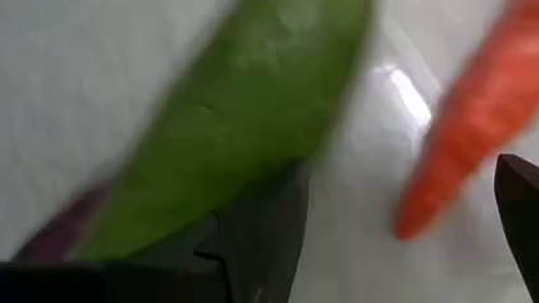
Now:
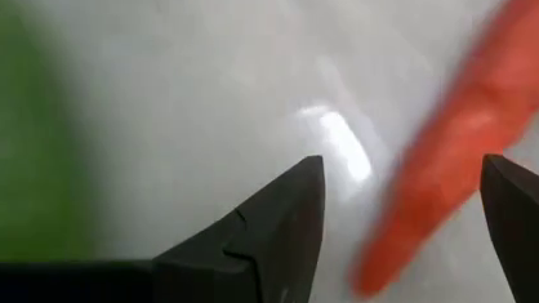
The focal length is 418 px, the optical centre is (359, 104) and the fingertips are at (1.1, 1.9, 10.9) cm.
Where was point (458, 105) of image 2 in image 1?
[507, 31]
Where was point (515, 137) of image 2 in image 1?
out of view
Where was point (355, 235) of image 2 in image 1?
[399, 175]
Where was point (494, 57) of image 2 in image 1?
out of view
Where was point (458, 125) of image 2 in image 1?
[507, 53]
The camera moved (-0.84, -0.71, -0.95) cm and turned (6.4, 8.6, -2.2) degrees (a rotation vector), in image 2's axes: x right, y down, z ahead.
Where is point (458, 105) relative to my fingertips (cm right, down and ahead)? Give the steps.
Same point in image 1: (507, 31)
Lens distortion: small
Corrected for the turn = (507, 31) rotated by (-6.4, -8.6, 2.2) degrees = (440, 85)
Shift in y = 85 - 105 = -20 px
Pixels from centre = 85 - 104 = -19 px
Depth = (focal length * move down - pixels from centre * move ahead) / shift = (418 * (-0.71) - (-19) * (-0.95)) / (-20) = (-296.78 - 18.05) / (-20) = -314.83 / (-20) = 15.7 cm
Right of the camera = (x - centre x) * depth / focal length = (458 - 359) * 15.7 / 418 = 3.7 cm
Down from the camera = (y - centre y) * depth / focal length = (105 - 104) * 15.7 / 418 = 0.0 cm
From the fingertips = (right, down, depth) - fingertips = (3.7, 0.0, 15.7) - (1.1, 1.9, 10.9) = (2.6, -1.9, 4.8) cm
If I closed now, would that point be between the fingertips? no
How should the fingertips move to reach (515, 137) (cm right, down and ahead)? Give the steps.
Same point in image 1: out of view, so can't triangulate
Depth by eye ~ 15.9 cm
Right of the camera = (x - centre x) * depth / focal length = (515 - 359) * 15.9 / 418 = 5.9 cm
Down from the camera = (y - centre y) * depth / focal length = (137 - 104) * 15.9 / 418 = 1.3 cm
From the fingertips = (right, down, depth) - fingertips = (5.9, 1.3, 15.9) - (1.1, 1.9, 10.9) = (4.8, -0.6, 5.0) cm
If I closed now, would that point be between the fingertips? no
